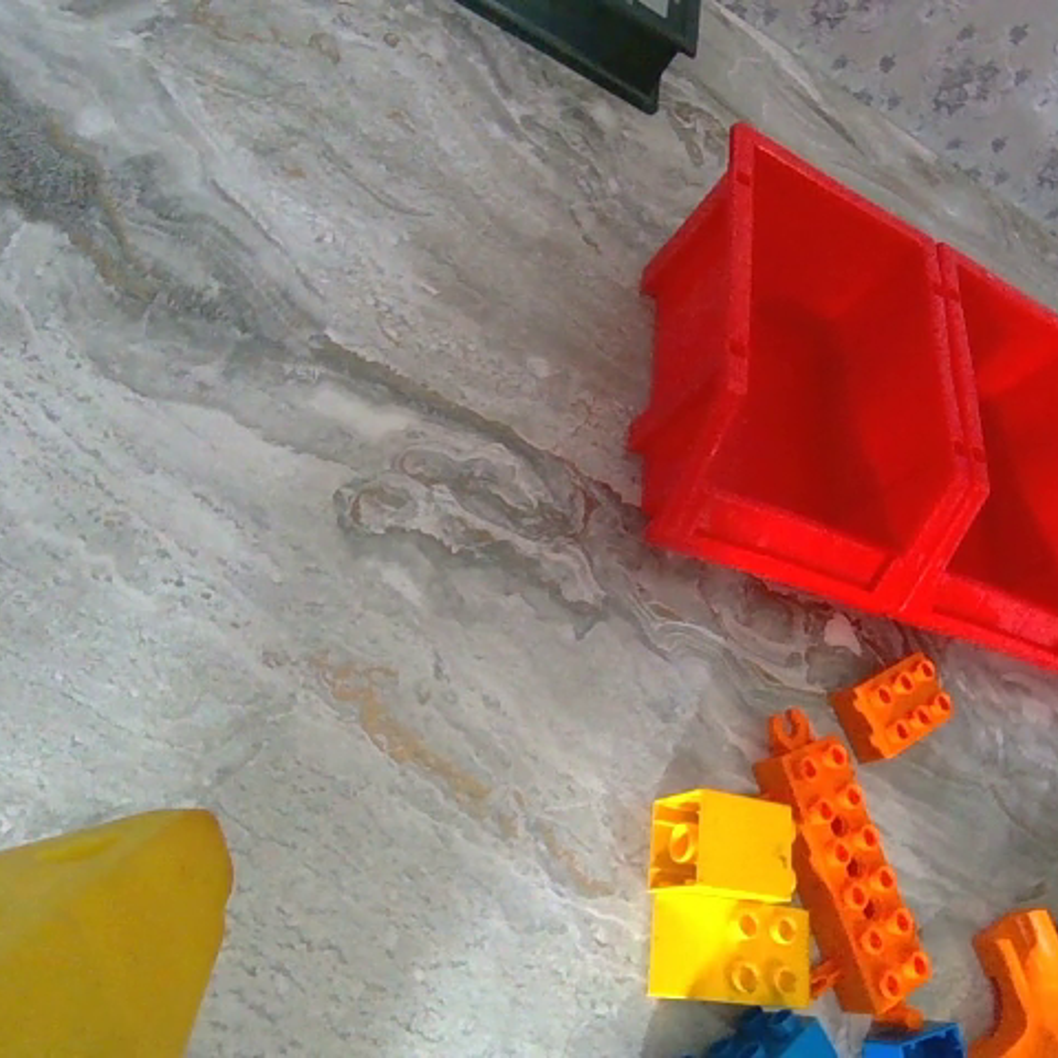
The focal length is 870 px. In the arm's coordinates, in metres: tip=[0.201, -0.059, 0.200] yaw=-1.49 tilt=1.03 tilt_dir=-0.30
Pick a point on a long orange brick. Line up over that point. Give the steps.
Long orange brick: at (847, 871)
Going straight down, the gripper lands at: (299, 922)
Error right in the image ≈ 0.191 m
Error up in the image ≈ 0.022 m
Image right, in the arm's axes = (cos(yaw), sin(yaw)) = (cos(-1.49), sin(-1.49)) = (0.081, -0.997)
Image up, in the arm's axes = (-sin(yaw), cos(yaw)) = (0.997, 0.081)
Move = error right × image right + error up × image up = 0.191 × (0.081, -0.997) + 0.022 × (0.997, 0.081) = (0.037, -0.189) m
New position = tip + move = (0.201, -0.059) + (0.037, -0.189) = (0.238, -0.248) m
Distance to move = √(0.037² + (-0.189)²) = 0.193 m
Lined up before the move (within 0.02 m)? 0.193 ≥ 0.02, so no
